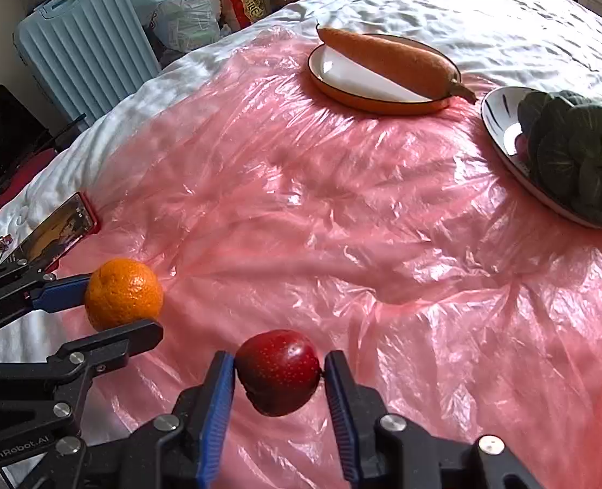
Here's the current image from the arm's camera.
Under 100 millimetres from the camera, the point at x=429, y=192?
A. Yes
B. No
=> B
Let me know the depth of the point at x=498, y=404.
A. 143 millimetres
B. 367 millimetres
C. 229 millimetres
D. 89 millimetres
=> A
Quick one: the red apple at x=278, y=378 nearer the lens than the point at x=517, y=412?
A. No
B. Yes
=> B
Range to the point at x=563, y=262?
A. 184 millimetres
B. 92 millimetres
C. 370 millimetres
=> A
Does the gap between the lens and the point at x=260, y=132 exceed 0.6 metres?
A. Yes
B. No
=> B
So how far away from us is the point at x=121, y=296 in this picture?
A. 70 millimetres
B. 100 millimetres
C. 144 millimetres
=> C
